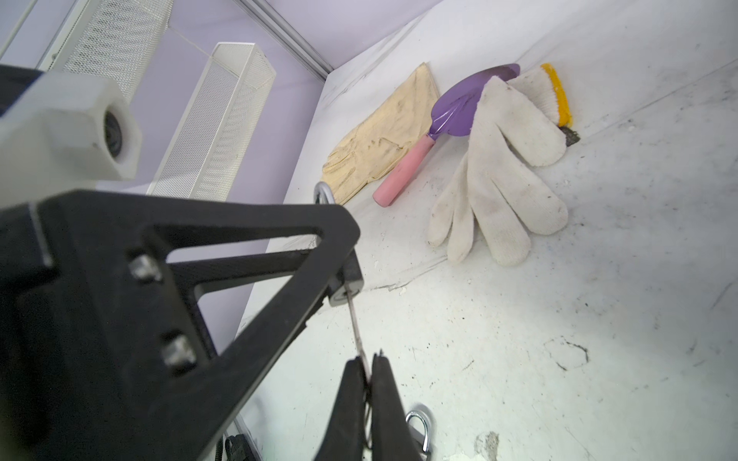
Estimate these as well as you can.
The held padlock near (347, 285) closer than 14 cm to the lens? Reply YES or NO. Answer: YES
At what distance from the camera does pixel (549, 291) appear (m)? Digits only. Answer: 0.200
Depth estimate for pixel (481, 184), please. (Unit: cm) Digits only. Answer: 24.8
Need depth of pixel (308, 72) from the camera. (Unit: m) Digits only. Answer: 0.681
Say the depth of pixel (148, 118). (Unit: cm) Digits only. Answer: 46.4
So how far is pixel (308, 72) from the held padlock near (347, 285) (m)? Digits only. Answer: 0.715
